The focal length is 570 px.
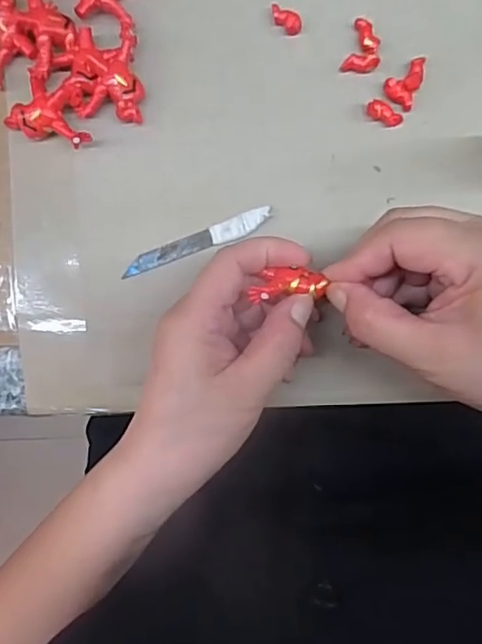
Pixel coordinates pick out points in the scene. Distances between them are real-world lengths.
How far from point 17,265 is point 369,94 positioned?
20.6 cm

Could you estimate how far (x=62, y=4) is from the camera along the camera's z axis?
0.997 ft

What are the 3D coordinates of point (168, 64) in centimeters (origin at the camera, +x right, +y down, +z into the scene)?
(-3.9, -13.6, 30.6)

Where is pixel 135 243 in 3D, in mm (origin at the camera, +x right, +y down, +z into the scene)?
(-57, -42, 302)

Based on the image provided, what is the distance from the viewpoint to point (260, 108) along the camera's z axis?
12.02 inches

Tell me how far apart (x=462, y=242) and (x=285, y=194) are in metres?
0.105

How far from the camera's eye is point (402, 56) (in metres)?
0.301

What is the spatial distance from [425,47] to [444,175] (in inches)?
2.58

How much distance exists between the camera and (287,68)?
30.5 cm

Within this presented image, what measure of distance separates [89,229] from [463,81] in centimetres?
20.6

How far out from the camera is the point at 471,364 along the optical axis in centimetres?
23.1

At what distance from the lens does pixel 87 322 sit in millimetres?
301

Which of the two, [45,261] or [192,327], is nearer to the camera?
[192,327]

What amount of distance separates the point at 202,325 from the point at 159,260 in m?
0.068

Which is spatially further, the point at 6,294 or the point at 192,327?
the point at 6,294

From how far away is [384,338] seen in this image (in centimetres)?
24.3

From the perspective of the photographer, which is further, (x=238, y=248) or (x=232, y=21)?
(x=232, y=21)

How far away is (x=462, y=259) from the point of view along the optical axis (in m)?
0.224

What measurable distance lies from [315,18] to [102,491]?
10.26 inches

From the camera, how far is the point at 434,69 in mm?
301

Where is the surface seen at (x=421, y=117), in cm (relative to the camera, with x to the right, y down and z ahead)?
(9.1, -10.4, 30.0)
